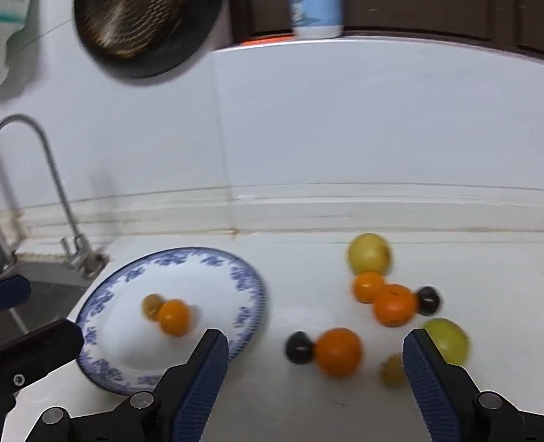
Operator: Can you tell if point x=534, y=196 is closer to the camera than point x=503, y=279?
Options: Yes | No
Robot: No
Operator: is point x=393, y=303 behind point x=325, y=361 depth-wise
Options: Yes | No
Robot: Yes
Operator: I'd like the distance from the camera to point x=148, y=371.
Options: 26 centimetres | 15 centimetres
Robot: 26 centimetres
Operator: How far is point x=519, y=156 from me, looking through this camera?
Options: 35 centimetres | 49 centimetres
Robot: 35 centimetres
Operator: distance camera point x=342, y=31
Options: 21 centimetres | 38 centimetres | 6 centimetres | 12 centimetres
Robot: 38 centimetres
